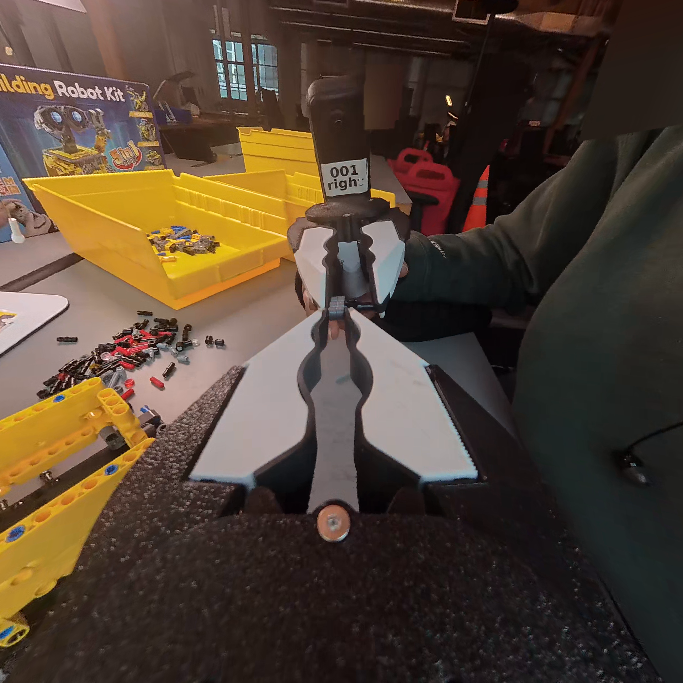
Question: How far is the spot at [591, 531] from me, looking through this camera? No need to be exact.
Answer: about 18 centimeters

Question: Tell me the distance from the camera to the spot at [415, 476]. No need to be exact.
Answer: about 6 centimeters

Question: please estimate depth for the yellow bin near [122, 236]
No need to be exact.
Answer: about 31 centimeters

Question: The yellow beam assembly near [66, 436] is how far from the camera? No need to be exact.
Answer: about 17 centimeters

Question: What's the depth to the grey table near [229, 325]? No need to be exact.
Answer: about 34 centimeters

